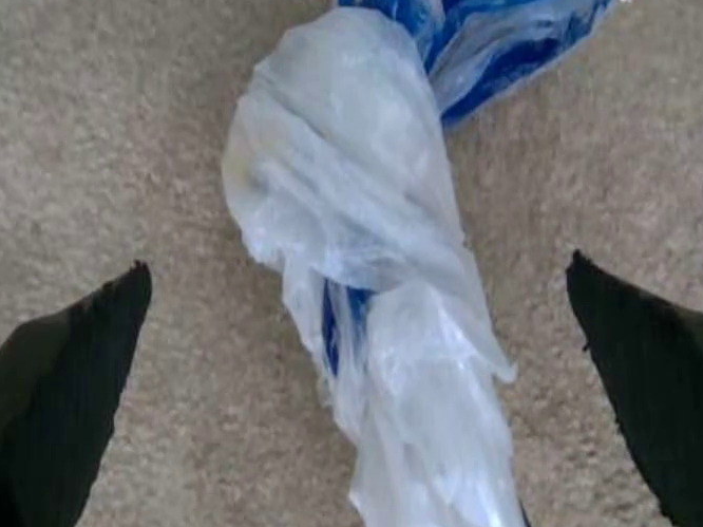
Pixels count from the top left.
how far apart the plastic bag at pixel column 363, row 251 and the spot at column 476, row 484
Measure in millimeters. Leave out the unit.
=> 48
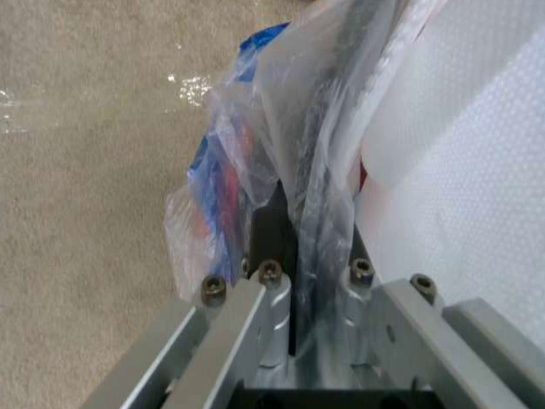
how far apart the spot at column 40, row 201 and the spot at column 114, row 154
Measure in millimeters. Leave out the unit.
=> 97
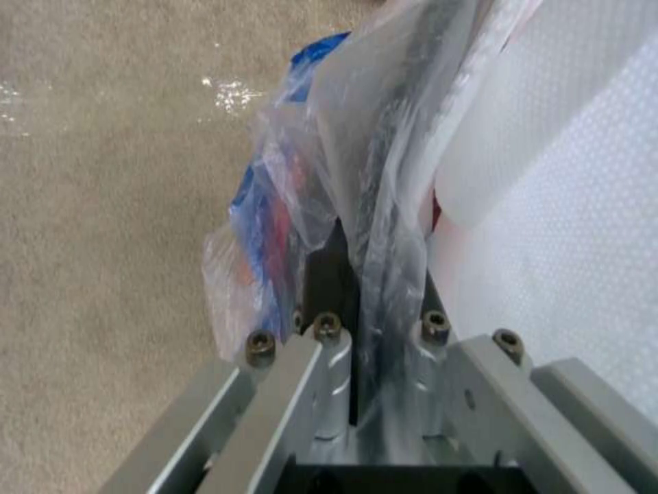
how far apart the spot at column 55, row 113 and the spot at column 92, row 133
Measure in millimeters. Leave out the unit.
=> 35
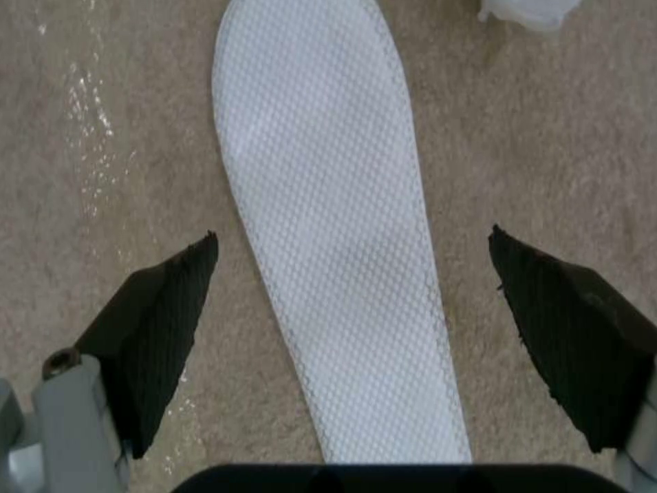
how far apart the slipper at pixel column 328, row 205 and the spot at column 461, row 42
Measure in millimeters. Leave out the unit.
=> 112
